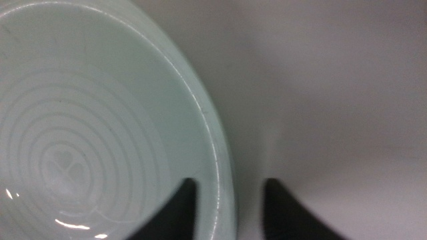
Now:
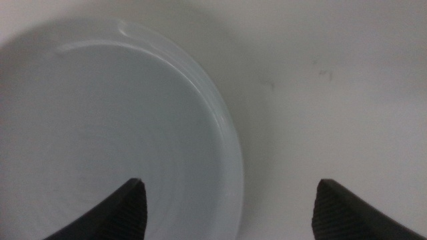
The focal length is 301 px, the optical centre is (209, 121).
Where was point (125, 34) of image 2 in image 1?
out of view
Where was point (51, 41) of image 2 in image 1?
out of view
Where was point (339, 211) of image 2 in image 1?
on the gripper
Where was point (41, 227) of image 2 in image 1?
out of view
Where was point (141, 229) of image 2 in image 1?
on the gripper
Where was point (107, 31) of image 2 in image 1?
out of view
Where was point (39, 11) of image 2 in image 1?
out of view
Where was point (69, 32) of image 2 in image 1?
out of view
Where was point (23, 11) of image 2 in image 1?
out of view
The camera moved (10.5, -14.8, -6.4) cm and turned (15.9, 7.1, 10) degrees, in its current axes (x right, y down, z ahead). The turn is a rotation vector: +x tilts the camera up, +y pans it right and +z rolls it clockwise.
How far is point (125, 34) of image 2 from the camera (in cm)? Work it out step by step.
Match in image 1: out of view, so can't triangulate
Depth by eye ≈ 19.0 cm
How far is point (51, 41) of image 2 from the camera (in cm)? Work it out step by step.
Match in image 1: out of view, so can't triangulate
Depth by eye ≈ 19.5 cm
